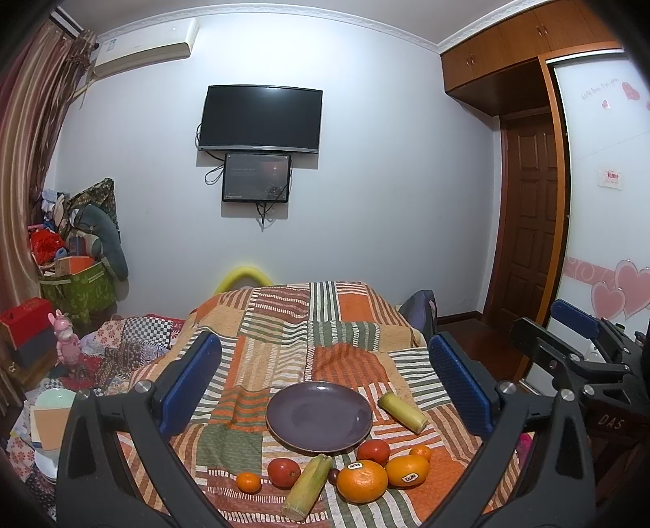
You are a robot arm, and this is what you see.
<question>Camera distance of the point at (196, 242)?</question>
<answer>approx. 54.7 inches</answer>
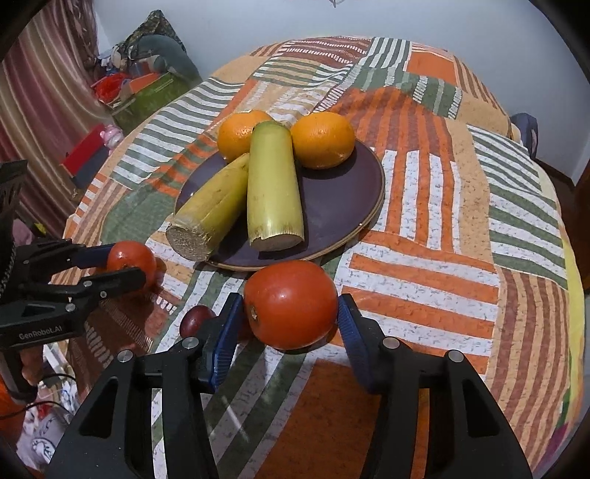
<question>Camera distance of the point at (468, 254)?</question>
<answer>approx. 5.2 inches</answer>
